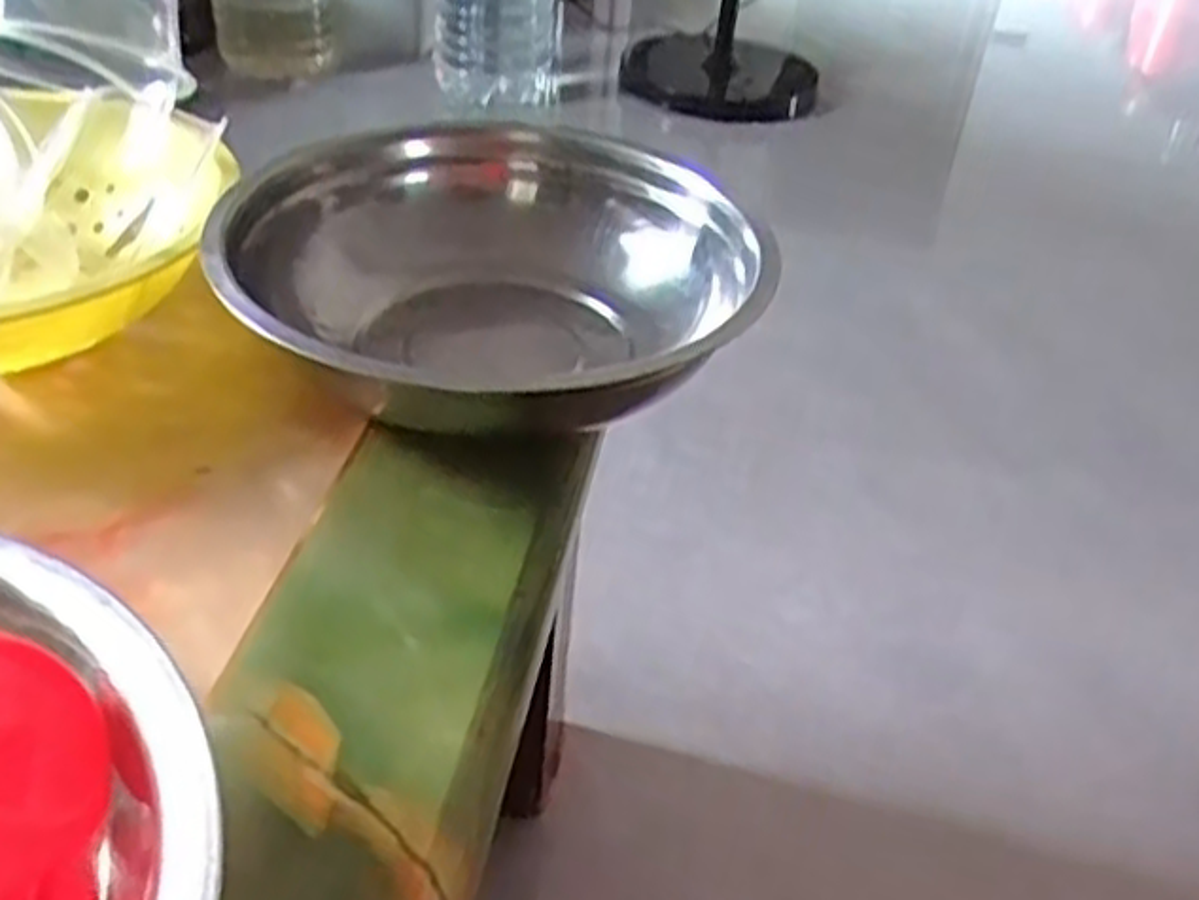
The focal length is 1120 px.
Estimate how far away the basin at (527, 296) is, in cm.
54.9
